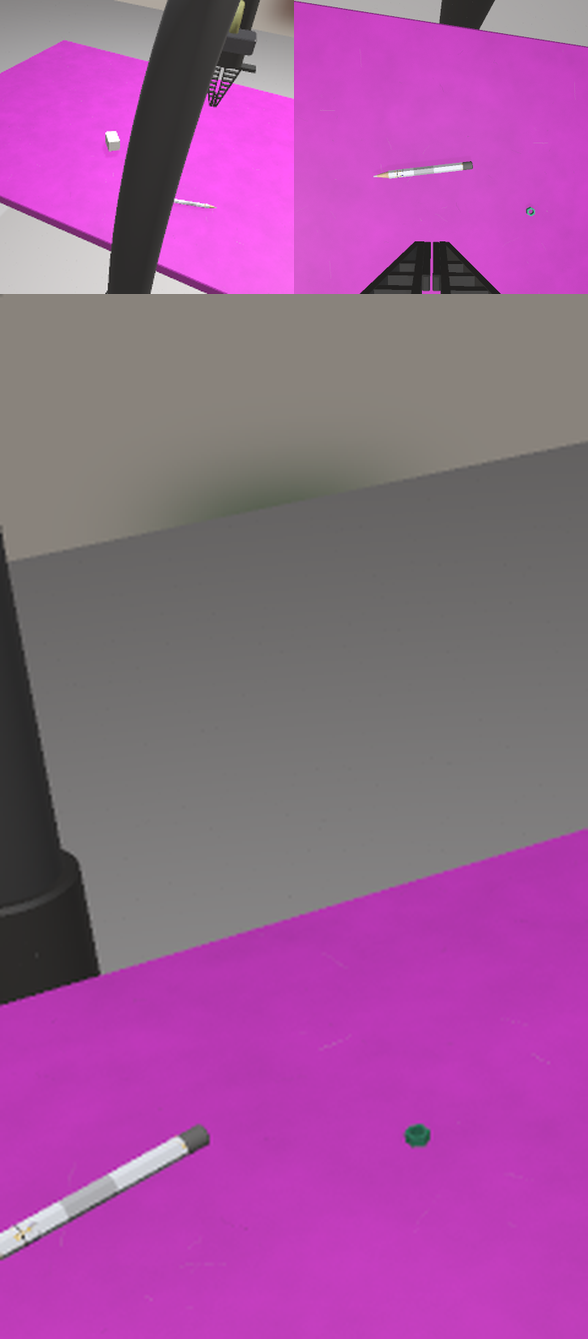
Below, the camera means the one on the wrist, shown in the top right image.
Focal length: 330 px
### Lateral shift needed to align the end effector with the pencil at (426, 170)?
0.7 cm to the left.

### how far is the pencil at (426, 170) in front of gripper along the direction its pointing
A) 27.7 cm
B) 18.8 cm
C) 40.8 cm
D) 12.8 cm
A

### State whether the nut at (533, 211) appears left or right of the gripper.
A) right
B) left
A

### Would a 14 cm advance of the TCP along its approach vector fall short of the nut at (533, 211)?
A) Yes
B) No
A

